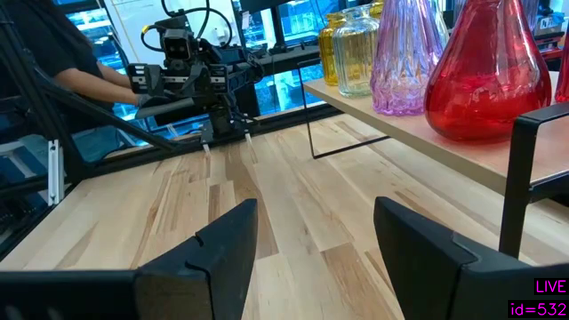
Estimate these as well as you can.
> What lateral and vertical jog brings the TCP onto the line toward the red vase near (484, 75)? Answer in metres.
0.104 m right, then 0.044 m up.
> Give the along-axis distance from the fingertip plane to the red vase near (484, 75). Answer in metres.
0.079 m.
